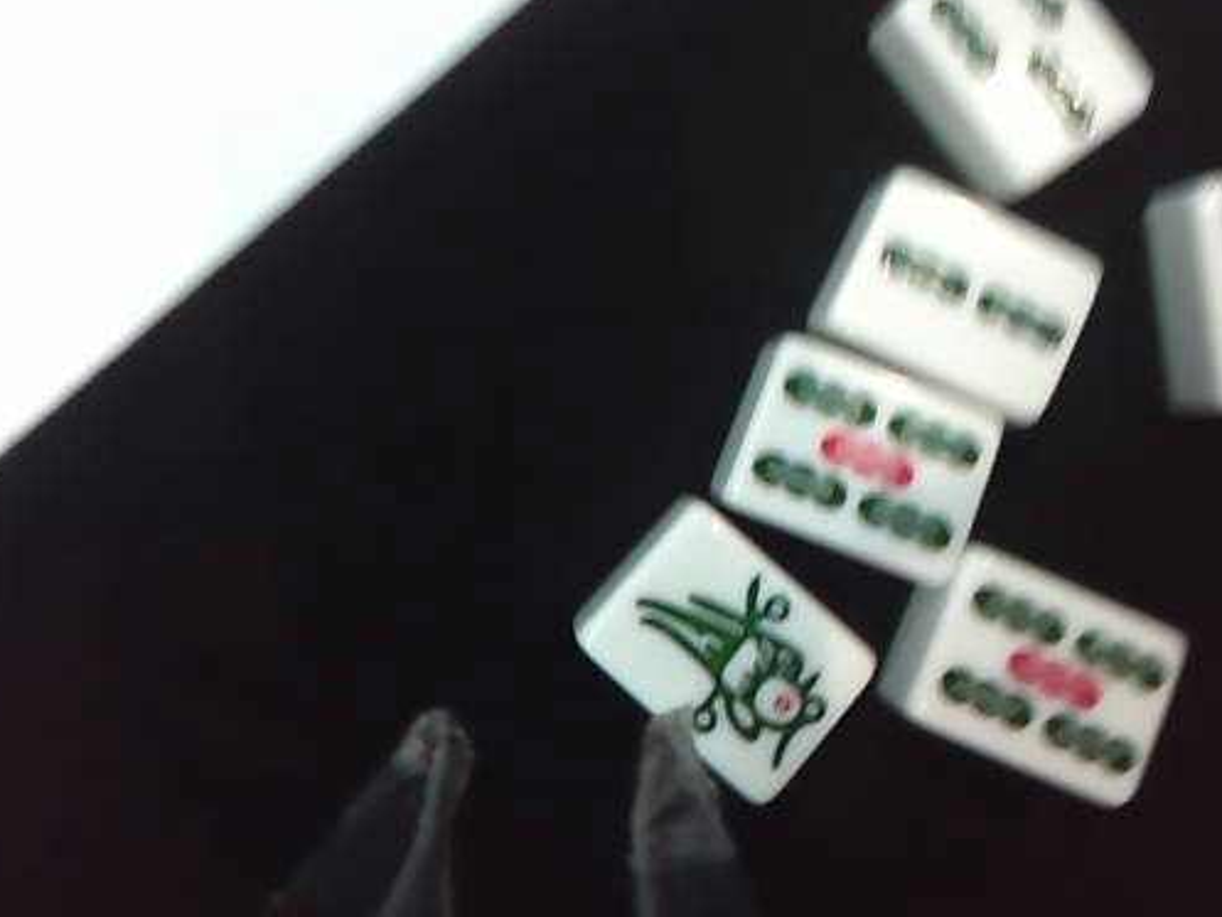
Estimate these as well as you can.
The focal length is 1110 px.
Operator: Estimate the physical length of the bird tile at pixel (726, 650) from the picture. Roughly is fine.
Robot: 5 cm.
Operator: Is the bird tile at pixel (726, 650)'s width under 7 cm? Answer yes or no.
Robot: Yes.
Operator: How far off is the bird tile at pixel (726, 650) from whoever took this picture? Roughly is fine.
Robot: 19 cm.
